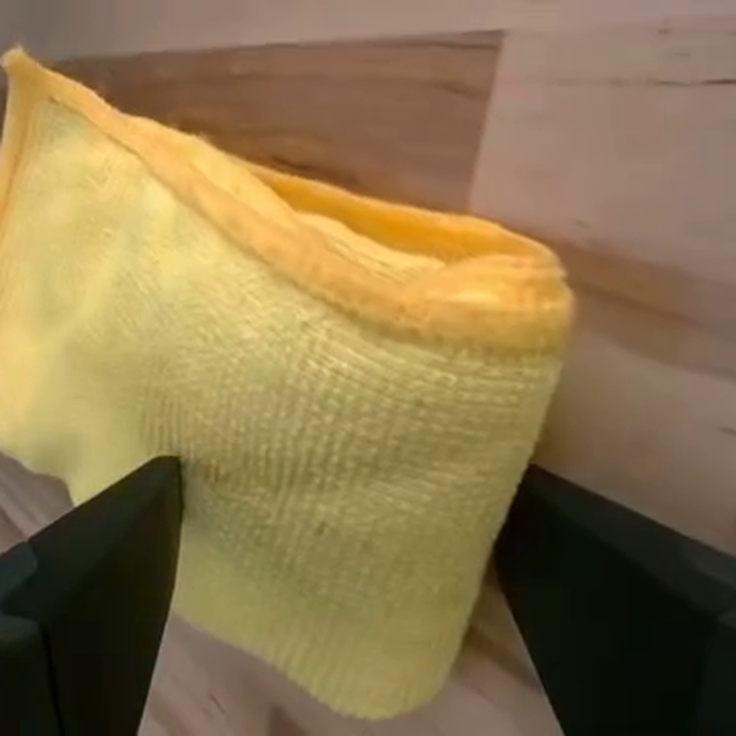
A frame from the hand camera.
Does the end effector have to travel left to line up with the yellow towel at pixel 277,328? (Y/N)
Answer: Y
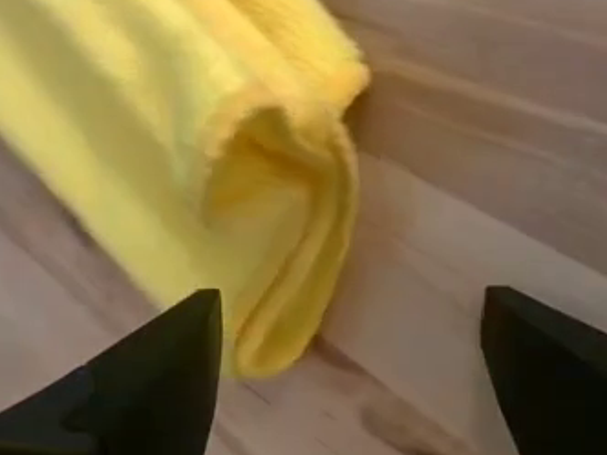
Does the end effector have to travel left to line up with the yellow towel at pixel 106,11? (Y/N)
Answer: Y
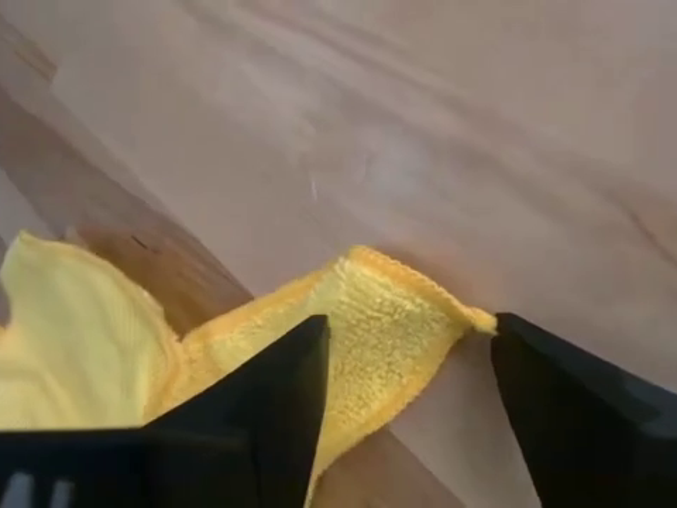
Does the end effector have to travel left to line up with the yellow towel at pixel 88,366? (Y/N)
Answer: Y
